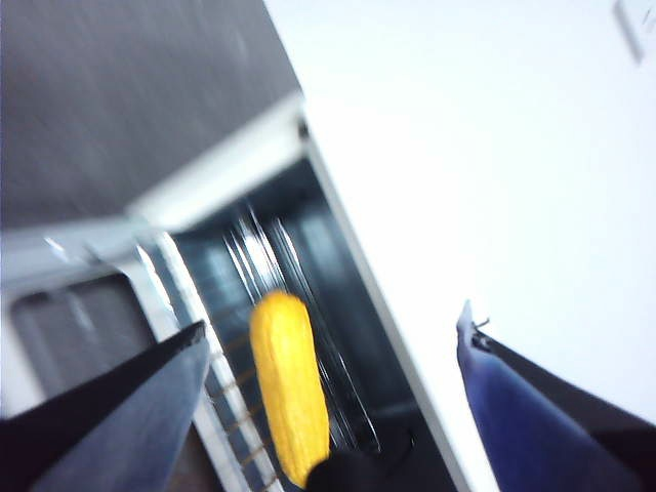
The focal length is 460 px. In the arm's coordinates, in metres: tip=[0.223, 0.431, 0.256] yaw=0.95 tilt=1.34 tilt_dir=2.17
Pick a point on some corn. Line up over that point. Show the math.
Corn: at (288, 379)
Going straight down, the gripper lands: left of the image
Error right in the image ≈ 0.127 m
Error up in the image ≈ 0.080 m
Image right, in the arm's axes = (cos(yaw), sin(yaw)) = (cos(0.95), sin(0.95)) = (0.582, 0.813)
Image up, in the arm's axes = (-sin(yaw), cos(yaw)) = (-0.813, 0.582)
Move = error right × image right + error up × image up = 0.127 × (0.582, 0.813) + 0.080 × (-0.813, 0.582) = (0.009, 0.150) m
Target = tip + move = (0.223, 0.431) + (0.009, 0.150) = (0.232, 0.581) m
Distance to move = √(0.009² + 0.150²) = 0.150 m
Lined up before the move (within 0.02 m)? 0.150 ≥ 0.02, so no
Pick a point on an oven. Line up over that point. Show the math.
Oven: at (226, 164)
Going straight down, the gripper lands: left of the image
Error right in the image ≈ 0.019 m
Error up in the image ≈ 0.187 m
Image right, in the arm's axes = (cos(yaw), sin(yaw)) = (cos(0.95), sin(0.95)) = (0.582, 0.813)
Image up, in the arm's axes = (-sin(yaw), cos(yaw)) = (-0.813, 0.582)
Move = error right × image right + error up × image up = 0.019 × (0.582, 0.813) + 0.187 × (-0.813, 0.582) = (-0.141, 0.124) m
Target = tip + move = (0.223, 0.431) + (-0.141, 0.124) = (0.082, 0.555) m
Distance to move = √((-0.141)² + 0.124²) = 0.188 m
Lined up before the move (within 0.02 m)? 0.188 ≥ 0.02, so no
